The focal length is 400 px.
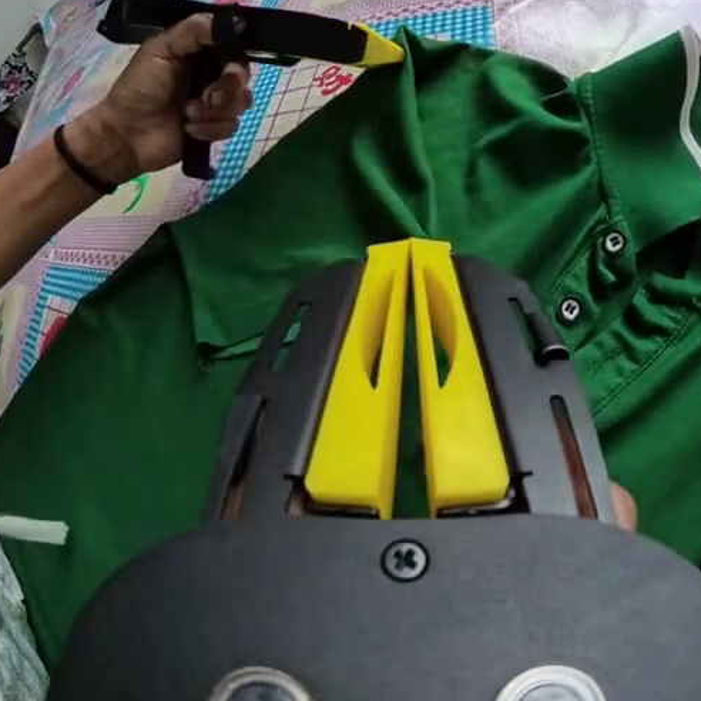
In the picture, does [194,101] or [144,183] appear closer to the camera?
[194,101]

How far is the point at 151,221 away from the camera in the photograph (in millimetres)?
402

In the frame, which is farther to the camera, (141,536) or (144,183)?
(144,183)

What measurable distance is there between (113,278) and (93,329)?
0.188 ft

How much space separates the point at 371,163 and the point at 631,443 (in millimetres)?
245

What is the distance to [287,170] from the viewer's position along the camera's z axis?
29.8 cm

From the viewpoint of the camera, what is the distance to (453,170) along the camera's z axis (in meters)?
0.251

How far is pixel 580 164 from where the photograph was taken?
19.6cm

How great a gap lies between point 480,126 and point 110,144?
272 mm

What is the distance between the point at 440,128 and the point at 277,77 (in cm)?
23.7

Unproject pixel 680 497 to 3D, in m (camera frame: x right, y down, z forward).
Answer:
(0.162, 0.088, 0.157)

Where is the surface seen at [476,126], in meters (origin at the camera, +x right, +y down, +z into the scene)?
(0.089, -0.161, 0.247)

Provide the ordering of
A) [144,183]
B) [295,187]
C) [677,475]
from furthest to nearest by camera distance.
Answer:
[144,183] > [295,187] > [677,475]

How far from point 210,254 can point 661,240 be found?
0.332m

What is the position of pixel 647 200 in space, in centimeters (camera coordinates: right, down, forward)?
(17.2, -8.0, 17.7)

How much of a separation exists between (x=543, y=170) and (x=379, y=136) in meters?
0.123

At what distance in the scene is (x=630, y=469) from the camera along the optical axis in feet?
0.561

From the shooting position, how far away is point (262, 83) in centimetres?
38.6

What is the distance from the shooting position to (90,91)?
2.186ft

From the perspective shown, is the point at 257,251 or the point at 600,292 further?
the point at 257,251

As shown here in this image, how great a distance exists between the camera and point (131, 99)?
21.2 cm

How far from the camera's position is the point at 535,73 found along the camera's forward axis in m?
0.221

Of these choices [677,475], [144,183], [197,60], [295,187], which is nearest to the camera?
[677,475]
